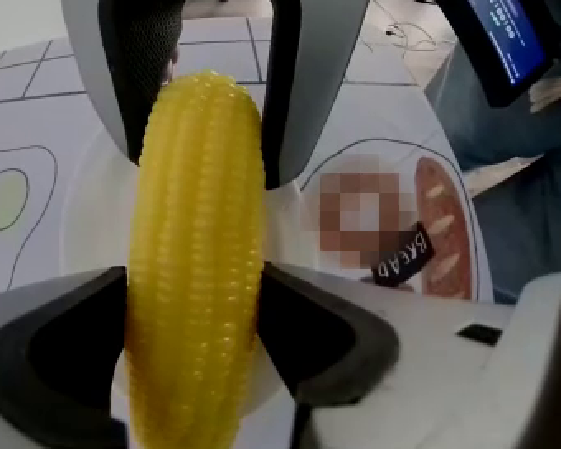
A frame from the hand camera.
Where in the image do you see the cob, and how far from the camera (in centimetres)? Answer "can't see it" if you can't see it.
(192, 274), 7.7 centimeters
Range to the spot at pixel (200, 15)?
98.6 centimeters.
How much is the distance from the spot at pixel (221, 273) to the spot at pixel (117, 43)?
8.9 centimeters.
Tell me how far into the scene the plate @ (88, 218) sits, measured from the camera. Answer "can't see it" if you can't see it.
10.5 centimeters.
